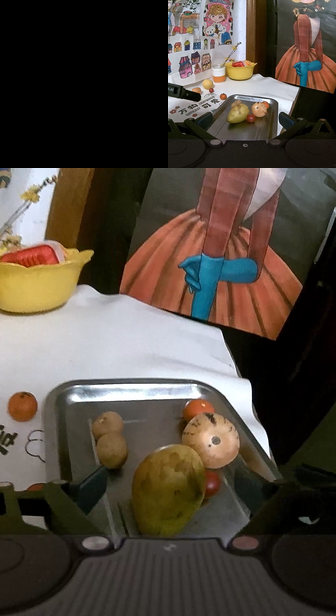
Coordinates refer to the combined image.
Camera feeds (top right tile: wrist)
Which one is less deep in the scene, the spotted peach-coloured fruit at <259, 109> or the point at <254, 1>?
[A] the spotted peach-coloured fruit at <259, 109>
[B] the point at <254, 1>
[A] the spotted peach-coloured fruit at <259, 109>
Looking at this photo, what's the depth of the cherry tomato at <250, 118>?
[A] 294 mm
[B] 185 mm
[A] 294 mm
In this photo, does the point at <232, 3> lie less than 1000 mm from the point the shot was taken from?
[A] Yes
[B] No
[A] Yes
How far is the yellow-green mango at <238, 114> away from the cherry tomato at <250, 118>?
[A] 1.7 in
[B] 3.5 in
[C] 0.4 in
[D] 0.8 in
[A] 1.7 in
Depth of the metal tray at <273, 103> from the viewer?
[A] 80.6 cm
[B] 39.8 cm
[B] 39.8 cm
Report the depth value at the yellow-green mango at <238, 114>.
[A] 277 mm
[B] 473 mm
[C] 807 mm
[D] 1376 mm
[A] 277 mm
